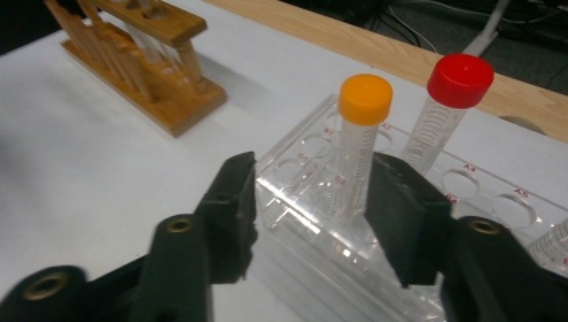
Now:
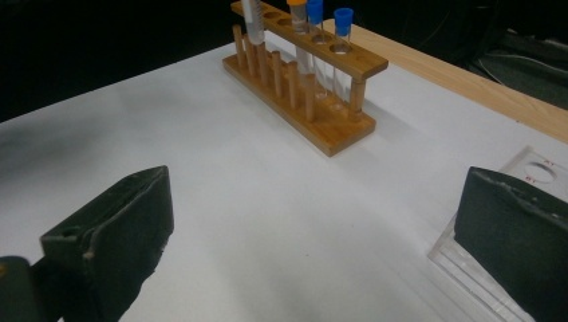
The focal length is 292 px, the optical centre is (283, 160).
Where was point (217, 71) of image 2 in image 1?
[59, 58]
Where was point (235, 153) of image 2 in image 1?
[67, 153]
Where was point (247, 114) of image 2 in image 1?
[88, 105]
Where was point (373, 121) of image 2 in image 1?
[221, 90]
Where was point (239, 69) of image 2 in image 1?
[77, 52]
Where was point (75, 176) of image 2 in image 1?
out of view
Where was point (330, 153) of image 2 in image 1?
[174, 134]
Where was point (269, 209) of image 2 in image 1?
[100, 212]
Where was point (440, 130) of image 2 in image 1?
[296, 89]
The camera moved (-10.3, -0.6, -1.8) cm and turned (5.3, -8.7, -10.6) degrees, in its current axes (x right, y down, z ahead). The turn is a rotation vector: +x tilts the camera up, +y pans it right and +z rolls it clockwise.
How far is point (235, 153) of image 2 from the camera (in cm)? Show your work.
Match in image 1: (67, 153)
Lens distortion: small
With the camera's turn undone = (67, 153) rotated by (-5.3, 8.7, 10.6) degrees = (132, 147)
Disparity in x = 132 - 235 = -103 px
Pixels from centre = 132 - 283 = -151 px
Depth = (focal length × move right - pixels from centre × move ahead) / disparity = (292 × (-10.3) - (-151) × (-1.8)) / (-103) = (-3007.6 - 271.8) / (-103) = -3279.4 / (-103) = 31.8 cm
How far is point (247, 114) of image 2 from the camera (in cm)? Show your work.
Match in image 1: (88, 105)
Lens distortion: small
With the camera's turn undone = (88, 105) rotated by (-5.3, 8.7, 10.6) degrees = (158, 108)
Disparity in x = 158 - 247 = -89 px
Pixels from centre = 158 - 283 = -125 px
Depth = (focal length × move right - pixels from centre × move ahead) / disparity = (292 × (-10.3) - (-125) × (-1.8)) / (-89) = (-3007.6 - 225) / (-89) = -3232.6 / (-89) = 36.3 cm
